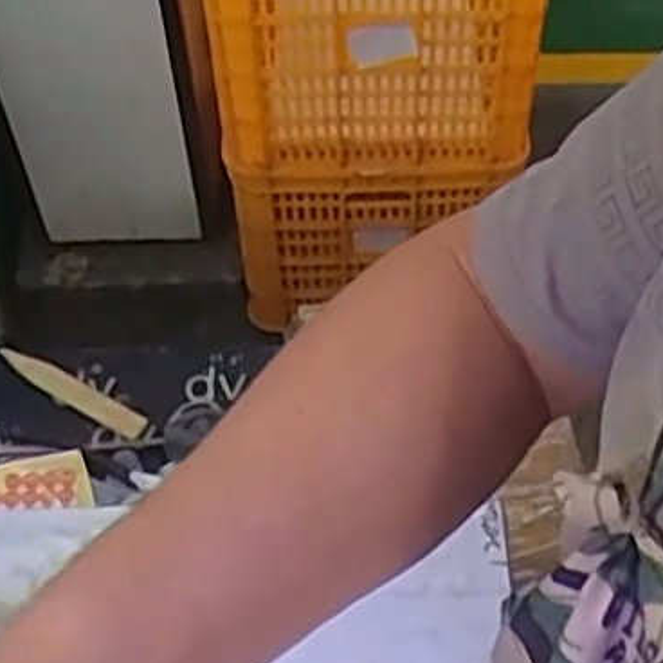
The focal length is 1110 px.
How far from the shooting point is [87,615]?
0.30 meters

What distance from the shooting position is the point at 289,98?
145.7cm

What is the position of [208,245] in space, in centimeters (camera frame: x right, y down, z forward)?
(-20.9, -14.7, 190.3)

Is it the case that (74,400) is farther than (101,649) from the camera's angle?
Yes

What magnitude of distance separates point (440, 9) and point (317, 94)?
212 mm

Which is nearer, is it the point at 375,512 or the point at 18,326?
the point at 375,512

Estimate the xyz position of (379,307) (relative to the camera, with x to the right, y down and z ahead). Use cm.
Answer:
(1.8, -0.9, 40.8)

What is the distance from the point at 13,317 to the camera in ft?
6.17

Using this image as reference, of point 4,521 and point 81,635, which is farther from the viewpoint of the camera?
point 4,521

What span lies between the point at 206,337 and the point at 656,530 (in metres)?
1.66

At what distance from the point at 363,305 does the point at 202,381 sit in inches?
22.91

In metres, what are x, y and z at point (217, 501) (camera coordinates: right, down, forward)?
(-0.035, 0.052, 0.344)

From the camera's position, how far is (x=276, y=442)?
1.201 ft

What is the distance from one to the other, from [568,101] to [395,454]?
2.27 m

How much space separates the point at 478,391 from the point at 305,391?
0.06 metres

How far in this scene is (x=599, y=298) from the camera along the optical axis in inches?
14.43

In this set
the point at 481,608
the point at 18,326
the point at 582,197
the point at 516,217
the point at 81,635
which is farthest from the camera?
the point at 18,326

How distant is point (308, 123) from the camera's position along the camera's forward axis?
1.50 meters

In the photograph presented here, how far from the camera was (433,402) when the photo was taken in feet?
1.26

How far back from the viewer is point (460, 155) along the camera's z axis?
153.8 cm

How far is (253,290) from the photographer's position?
1781 mm

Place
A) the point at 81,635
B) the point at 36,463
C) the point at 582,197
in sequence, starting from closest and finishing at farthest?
the point at 81,635
the point at 582,197
the point at 36,463

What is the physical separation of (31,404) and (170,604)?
0.69 m
